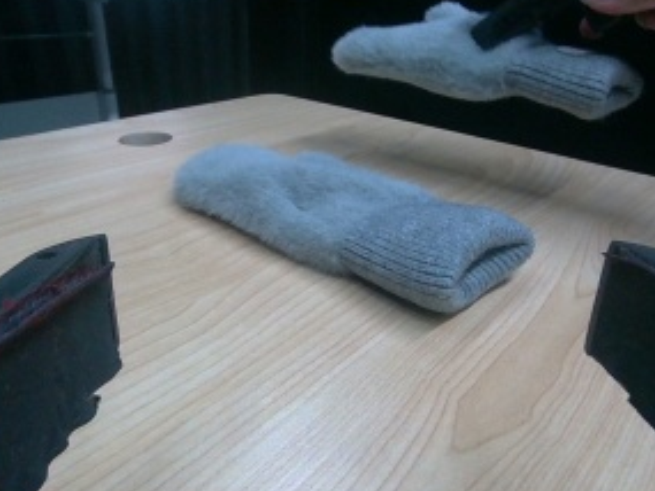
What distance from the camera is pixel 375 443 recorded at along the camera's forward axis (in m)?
0.165

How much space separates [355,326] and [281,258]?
0.071 meters

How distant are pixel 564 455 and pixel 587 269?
14.1cm

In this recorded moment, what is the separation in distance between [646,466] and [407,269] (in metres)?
0.108

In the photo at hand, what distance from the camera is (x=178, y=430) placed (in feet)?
0.542

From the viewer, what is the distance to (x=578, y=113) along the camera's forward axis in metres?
0.312

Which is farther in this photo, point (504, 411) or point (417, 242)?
point (417, 242)

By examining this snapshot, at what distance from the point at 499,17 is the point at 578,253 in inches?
6.38

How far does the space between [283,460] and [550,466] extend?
8.4cm

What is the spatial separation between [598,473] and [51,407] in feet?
0.527

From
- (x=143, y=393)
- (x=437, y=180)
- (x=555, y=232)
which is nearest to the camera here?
(x=143, y=393)

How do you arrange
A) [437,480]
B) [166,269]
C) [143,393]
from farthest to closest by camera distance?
1. [166,269]
2. [143,393]
3. [437,480]

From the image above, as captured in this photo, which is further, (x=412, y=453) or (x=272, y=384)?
(x=272, y=384)

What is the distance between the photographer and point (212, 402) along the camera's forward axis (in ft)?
0.582

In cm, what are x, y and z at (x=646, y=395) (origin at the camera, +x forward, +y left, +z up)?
(8.3, -5.2, -2.4)

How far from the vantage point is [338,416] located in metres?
0.175

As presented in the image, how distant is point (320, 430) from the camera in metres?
0.169

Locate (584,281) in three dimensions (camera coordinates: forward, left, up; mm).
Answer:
(267, -135, -19)

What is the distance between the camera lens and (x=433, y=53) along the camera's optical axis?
361 mm

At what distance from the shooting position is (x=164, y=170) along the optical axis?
1.284 feet

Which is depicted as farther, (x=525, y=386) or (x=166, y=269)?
(x=166, y=269)

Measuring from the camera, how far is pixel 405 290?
8.91 inches

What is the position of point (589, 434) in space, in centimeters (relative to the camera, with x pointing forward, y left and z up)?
(17.3, -8.9, -6.5)
